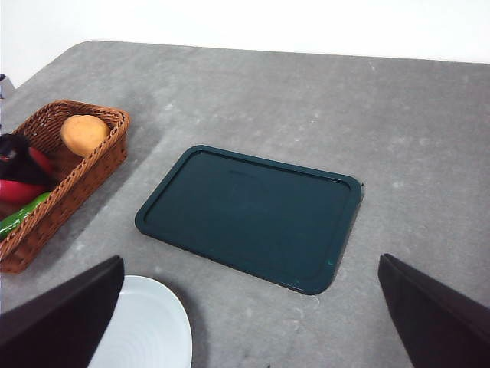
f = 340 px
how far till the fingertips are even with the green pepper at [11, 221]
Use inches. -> 11.6 inches
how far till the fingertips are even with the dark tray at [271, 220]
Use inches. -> 10.7 inches
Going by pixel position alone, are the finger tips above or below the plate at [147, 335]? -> Above
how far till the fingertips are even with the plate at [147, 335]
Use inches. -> 6.7 inches
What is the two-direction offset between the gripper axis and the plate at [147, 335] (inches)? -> Left: 4.2 inches; down: 8.0 inches
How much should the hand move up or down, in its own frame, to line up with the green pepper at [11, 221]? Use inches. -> Down: 5.4 inches
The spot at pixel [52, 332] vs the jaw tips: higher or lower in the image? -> Lower
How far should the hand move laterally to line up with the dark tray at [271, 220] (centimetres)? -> Right: 2.4 centimetres
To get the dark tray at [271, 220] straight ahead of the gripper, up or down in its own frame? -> Down
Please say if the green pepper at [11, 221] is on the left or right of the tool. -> Left
